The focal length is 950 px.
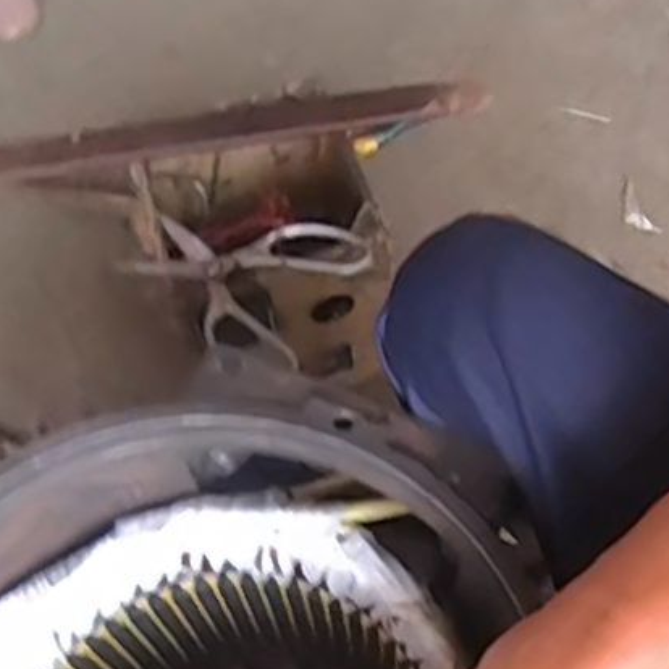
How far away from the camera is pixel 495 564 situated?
0.44 meters

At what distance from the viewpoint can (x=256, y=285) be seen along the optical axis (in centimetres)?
76.8

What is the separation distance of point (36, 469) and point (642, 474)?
294 mm

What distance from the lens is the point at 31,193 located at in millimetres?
1109

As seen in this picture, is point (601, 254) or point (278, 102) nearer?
point (278, 102)

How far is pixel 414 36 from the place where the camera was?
3.952 ft

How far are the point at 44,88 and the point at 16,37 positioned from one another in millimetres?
80

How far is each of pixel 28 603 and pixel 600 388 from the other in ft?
1.07

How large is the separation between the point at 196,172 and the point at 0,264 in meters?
0.31

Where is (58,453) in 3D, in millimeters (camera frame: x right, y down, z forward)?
(-138, 61, 480)

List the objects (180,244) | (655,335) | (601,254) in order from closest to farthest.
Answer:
1. (655,335)
2. (180,244)
3. (601,254)

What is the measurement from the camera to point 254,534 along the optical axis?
53.2 cm

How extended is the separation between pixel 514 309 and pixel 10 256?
2.588 ft

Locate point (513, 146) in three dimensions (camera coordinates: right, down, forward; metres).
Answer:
(0.206, -0.214, 1.097)

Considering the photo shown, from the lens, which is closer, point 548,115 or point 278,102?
point 278,102

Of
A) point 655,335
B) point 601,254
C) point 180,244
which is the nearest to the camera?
point 655,335

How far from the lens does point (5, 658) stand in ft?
1.68

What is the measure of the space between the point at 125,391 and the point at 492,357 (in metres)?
0.67

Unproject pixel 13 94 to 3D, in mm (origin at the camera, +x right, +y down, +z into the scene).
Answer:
(-394, -293, 1218)

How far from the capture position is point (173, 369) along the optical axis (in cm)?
106.0

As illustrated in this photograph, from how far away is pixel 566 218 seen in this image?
1.07 meters

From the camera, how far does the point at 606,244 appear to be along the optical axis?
41.46 inches
